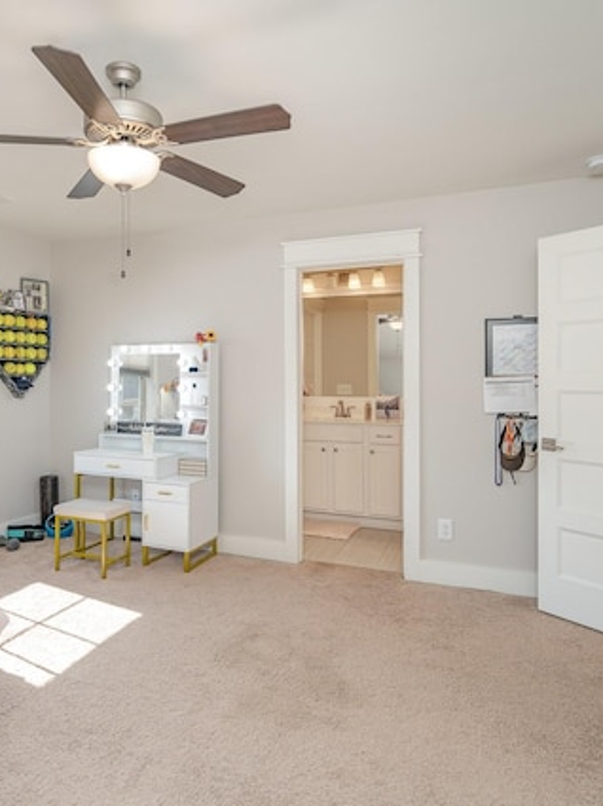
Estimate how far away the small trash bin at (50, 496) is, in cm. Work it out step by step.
Opposite edges: (43, 474), (46, 523)
True size ≈ 39.5 cm
Apparent size = √((46 - 43)² + (523 - 474)²) = 49 px
Focal length ≈ 590 px
Depth = focal length · true size / apparent size = 590 · 39.5 / 49 = 475.6 cm
